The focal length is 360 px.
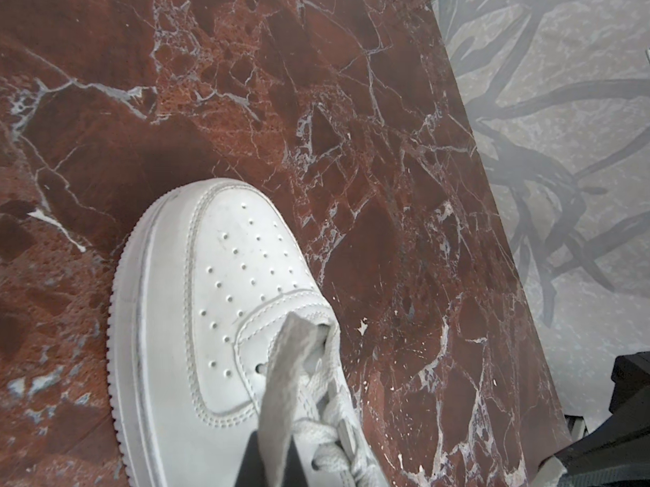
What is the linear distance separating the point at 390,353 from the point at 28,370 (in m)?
0.26

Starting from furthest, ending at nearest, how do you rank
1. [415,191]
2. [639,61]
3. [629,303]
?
[629,303] > [639,61] > [415,191]

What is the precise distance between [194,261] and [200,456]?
0.238 ft

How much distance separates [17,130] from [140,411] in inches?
5.12

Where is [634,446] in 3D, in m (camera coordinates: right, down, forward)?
(0.152, 0.095, 0.206)

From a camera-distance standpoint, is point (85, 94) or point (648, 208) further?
point (648, 208)

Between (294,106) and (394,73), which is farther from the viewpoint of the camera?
(394,73)

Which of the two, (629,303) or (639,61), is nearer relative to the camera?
(639,61)

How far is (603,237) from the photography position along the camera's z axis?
0.61 meters

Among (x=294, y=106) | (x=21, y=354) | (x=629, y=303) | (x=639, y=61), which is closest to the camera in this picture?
(x=21, y=354)

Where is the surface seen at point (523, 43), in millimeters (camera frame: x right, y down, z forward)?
(304, -293, 622)

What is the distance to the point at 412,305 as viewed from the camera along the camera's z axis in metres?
0.36

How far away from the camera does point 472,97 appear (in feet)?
2.22

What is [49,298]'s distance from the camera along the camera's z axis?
142mm

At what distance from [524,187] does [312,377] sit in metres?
0.62

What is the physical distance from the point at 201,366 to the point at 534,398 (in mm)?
534

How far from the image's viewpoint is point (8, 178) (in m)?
0.14

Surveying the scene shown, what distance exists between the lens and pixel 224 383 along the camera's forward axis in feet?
0.46

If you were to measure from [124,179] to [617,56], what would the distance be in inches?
26.31

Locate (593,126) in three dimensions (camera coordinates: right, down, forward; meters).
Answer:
(0.385, -0.160, 0.595)

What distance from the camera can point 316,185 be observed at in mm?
296

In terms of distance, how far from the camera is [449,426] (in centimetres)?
35.8

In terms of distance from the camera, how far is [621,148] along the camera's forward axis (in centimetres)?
58.1
